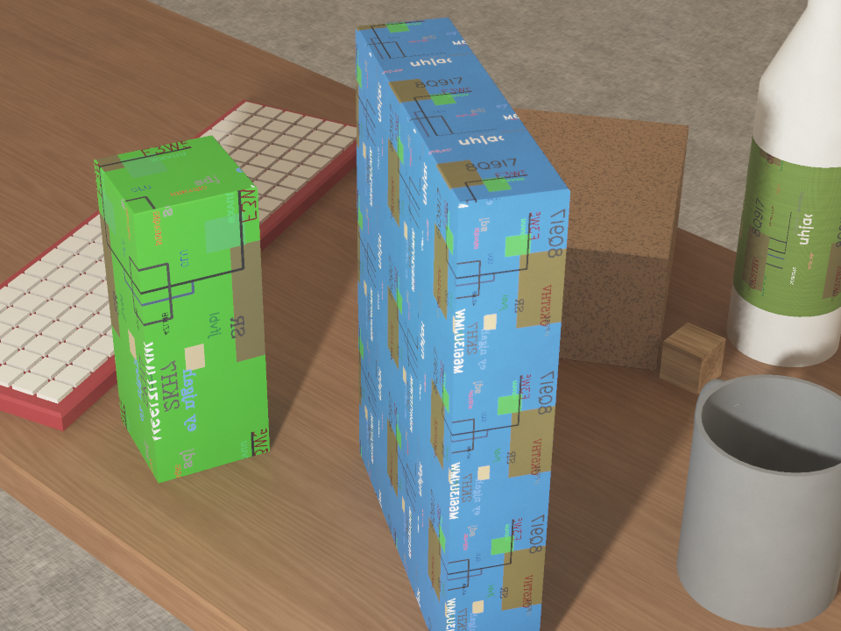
Question: farther from camera: the block at pixel (692, 358) or the box at pixel (456, 323)?
Answer: The block.

Question: Which one's nearer, the spot at (325, 185) or the spot at (395, 339)?
Answer: The spot at (395, 339).

Question: For the spot at (187, 192) and the spot at (594, 190), whose distance to the camera is larger?
Answer: The spot at (594, 190).

